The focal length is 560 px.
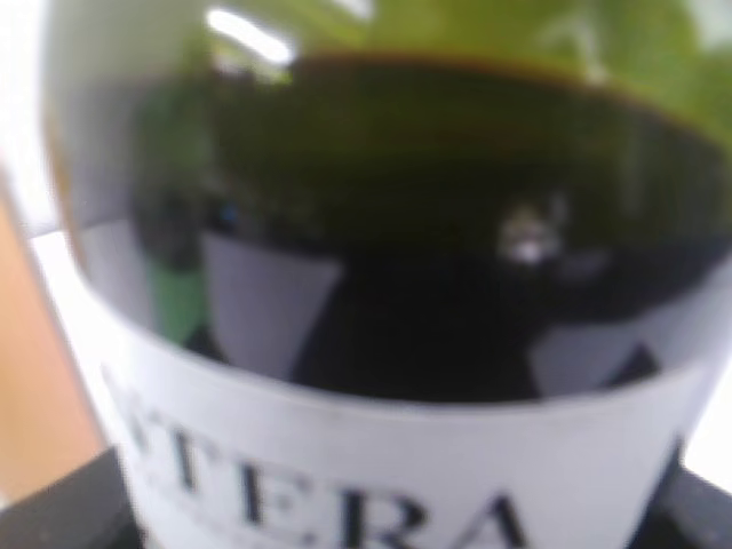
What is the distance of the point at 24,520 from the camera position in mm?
65

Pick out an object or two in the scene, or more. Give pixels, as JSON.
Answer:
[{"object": "bottle", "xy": [435, 229]}]

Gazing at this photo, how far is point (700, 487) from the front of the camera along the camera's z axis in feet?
0.244

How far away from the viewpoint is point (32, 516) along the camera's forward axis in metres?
0.066

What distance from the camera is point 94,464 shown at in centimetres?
8.0

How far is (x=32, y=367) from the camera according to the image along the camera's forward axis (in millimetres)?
123

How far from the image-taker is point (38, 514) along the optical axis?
67 mm
